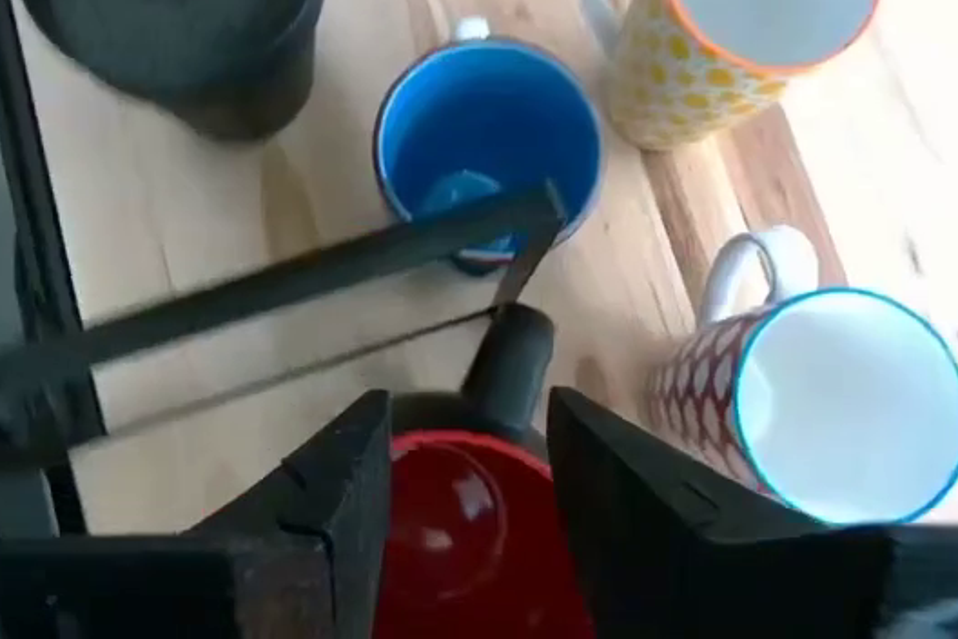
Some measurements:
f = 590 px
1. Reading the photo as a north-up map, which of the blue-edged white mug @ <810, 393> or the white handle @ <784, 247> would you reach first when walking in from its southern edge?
The blue-edged white mug.
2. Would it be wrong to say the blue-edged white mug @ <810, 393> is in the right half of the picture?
No.
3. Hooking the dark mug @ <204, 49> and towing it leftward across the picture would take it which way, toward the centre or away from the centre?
Away from the centre.
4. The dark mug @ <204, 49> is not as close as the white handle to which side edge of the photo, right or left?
Right.
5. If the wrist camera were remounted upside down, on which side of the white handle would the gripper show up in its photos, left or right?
Right.
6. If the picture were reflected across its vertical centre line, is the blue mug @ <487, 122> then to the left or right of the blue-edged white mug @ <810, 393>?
Right.
